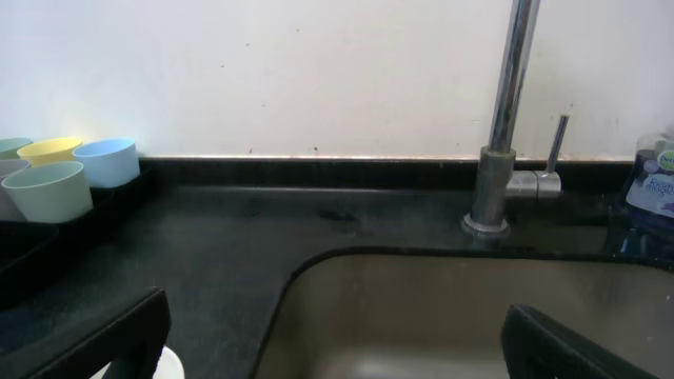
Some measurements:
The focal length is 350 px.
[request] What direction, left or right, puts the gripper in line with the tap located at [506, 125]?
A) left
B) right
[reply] B) right
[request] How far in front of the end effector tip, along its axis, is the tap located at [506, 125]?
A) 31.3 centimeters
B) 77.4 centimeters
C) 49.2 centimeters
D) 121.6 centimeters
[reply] A) 31.3 centimeters
